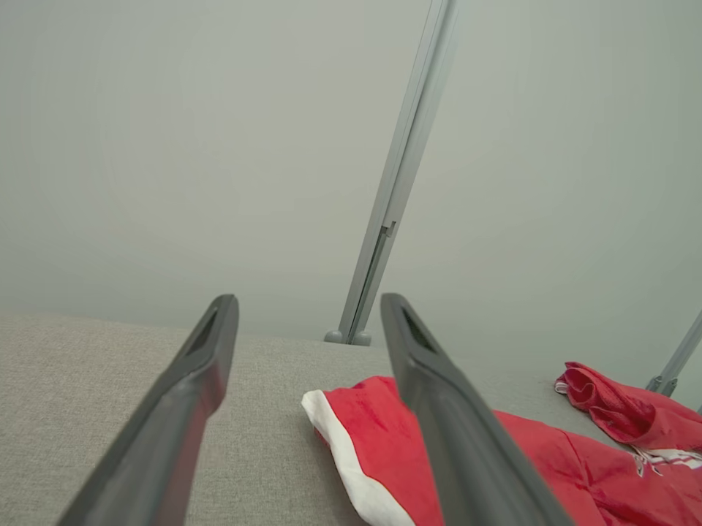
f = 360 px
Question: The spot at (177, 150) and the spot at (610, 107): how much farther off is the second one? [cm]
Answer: 21.6 centimeters

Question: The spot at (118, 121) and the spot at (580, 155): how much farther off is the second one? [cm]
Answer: 27.2 centimeters

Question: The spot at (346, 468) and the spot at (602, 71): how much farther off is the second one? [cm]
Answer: 56.8 centimeters

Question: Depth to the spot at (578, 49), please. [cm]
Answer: 76.6 centimeters

